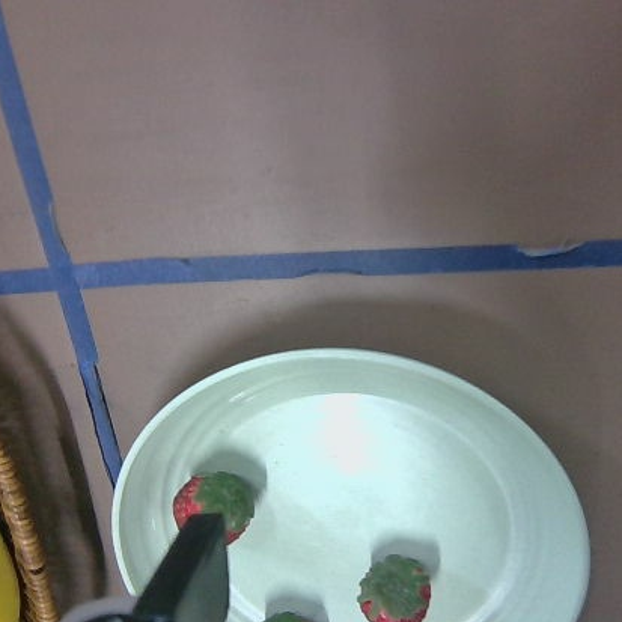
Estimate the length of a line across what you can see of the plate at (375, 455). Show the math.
True size ≈ 19.2 cm
Edges: (113, 536), (586, 536)
Size in pixels = 586 - 113 = 473 px
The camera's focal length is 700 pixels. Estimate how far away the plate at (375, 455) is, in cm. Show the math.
Depth = focal length * true size / size in pixels = 700 * 19.2 / 473 = 28.4 cm
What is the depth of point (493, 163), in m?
0.24
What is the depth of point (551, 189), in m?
0.24
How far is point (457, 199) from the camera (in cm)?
24.5
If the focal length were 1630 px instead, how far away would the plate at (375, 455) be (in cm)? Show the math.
Depth = focal length * true size / size in pixels = 1630 * 19.2 / 473 = 66.2 cm
